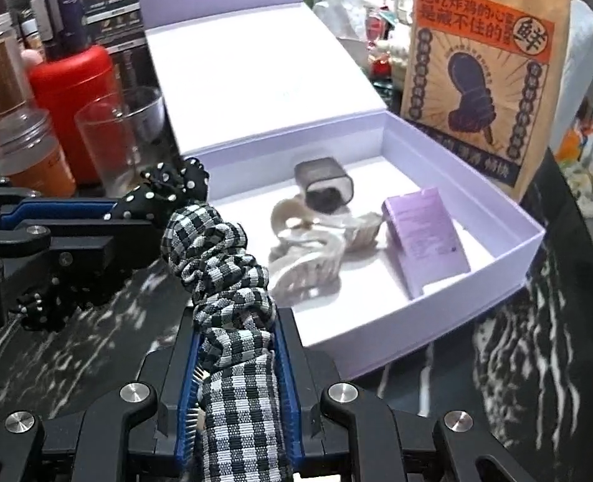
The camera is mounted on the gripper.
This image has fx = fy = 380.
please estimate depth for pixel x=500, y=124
Close to 31.3cm.
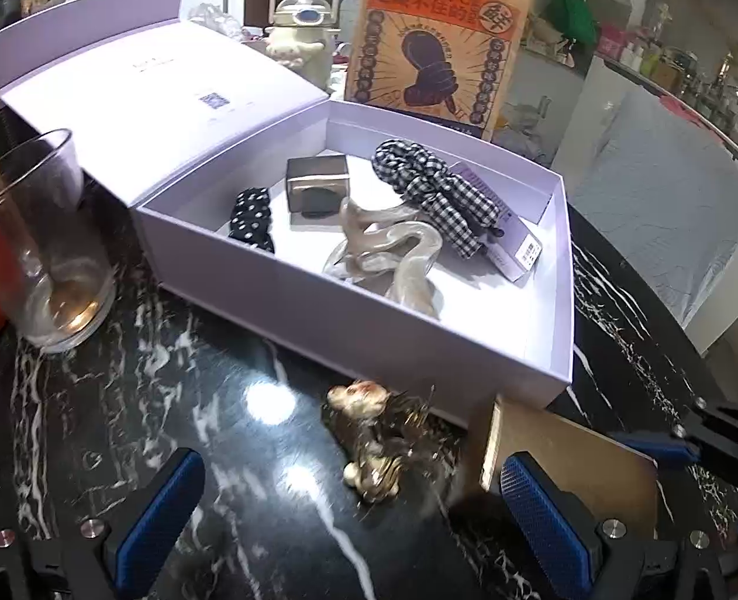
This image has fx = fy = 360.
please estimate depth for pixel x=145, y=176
Close to 16.6cm.
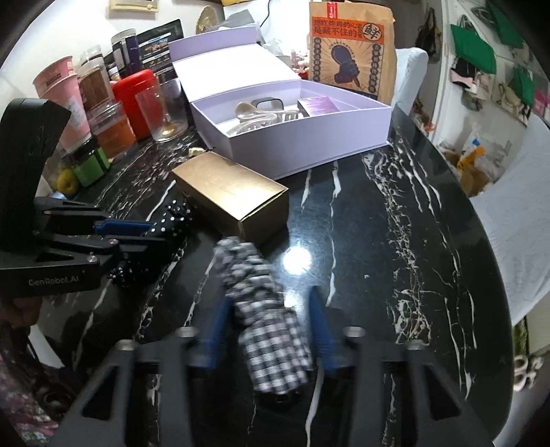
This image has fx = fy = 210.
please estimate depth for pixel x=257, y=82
Close to 31.6cm.
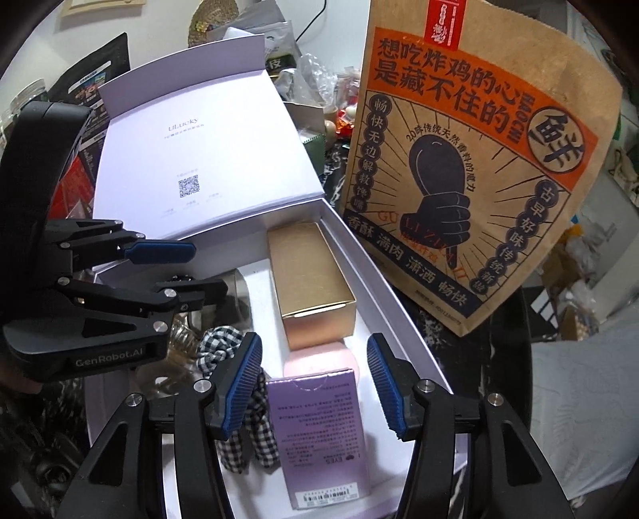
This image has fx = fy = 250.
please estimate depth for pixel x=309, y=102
Close to 29.5cm.
